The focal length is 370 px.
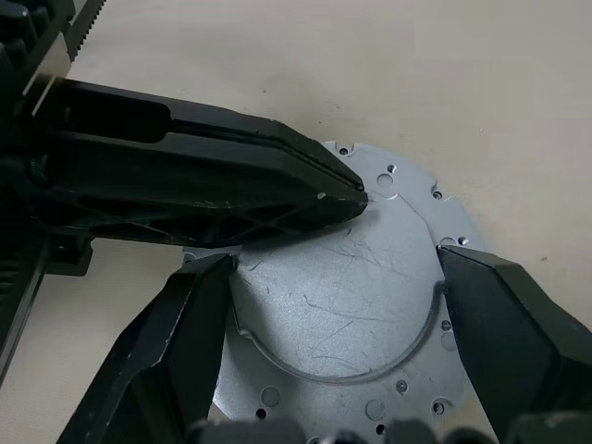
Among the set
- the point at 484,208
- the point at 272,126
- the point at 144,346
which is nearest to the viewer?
the point at 144,346

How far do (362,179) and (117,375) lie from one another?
0.249ft

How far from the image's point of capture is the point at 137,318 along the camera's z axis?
0.067 metres

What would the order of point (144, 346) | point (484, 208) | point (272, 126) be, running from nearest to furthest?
point (144, 346) < point (272, 126) < point (484, 208)

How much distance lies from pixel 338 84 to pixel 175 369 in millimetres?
133

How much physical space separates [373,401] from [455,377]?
0.022 m

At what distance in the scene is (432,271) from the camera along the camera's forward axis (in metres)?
0.097

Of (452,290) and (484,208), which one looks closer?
(452,290)

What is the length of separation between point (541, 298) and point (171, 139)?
0.077 meters

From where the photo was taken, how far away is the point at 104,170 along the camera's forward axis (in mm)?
67

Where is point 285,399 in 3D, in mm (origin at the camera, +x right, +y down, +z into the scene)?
(-1, 44, 89)

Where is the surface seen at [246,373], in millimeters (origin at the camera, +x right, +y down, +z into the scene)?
(-11, 38, 92)

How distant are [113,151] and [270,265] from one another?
0.047m

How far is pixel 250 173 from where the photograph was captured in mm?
74

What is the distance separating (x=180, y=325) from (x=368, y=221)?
58mm

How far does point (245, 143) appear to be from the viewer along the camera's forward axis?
3.02 inches

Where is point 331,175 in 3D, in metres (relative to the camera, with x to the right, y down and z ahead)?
(0.010, -0.012, 0.094)

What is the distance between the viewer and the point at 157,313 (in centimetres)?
6.8

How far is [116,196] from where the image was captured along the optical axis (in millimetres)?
69

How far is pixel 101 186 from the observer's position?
68 mm

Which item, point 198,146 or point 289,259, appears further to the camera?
point 289,259

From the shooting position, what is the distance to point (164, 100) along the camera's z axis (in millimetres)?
78

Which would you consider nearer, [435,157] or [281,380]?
[281,380]
